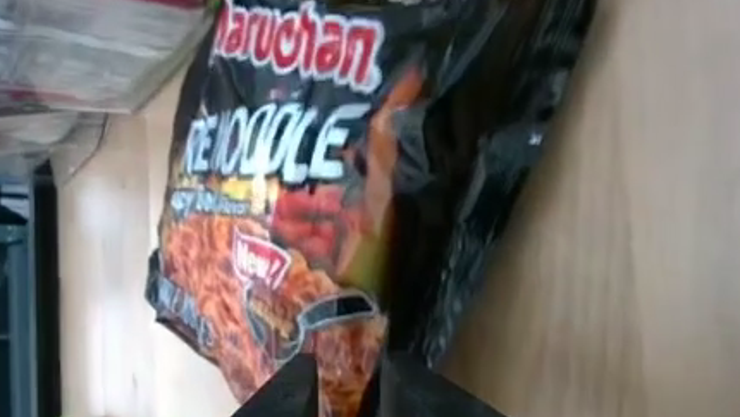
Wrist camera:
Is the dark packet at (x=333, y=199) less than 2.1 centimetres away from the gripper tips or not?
nope
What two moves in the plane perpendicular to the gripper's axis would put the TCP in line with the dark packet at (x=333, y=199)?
0.3 centimetres to the left and 3.2 centimetres up
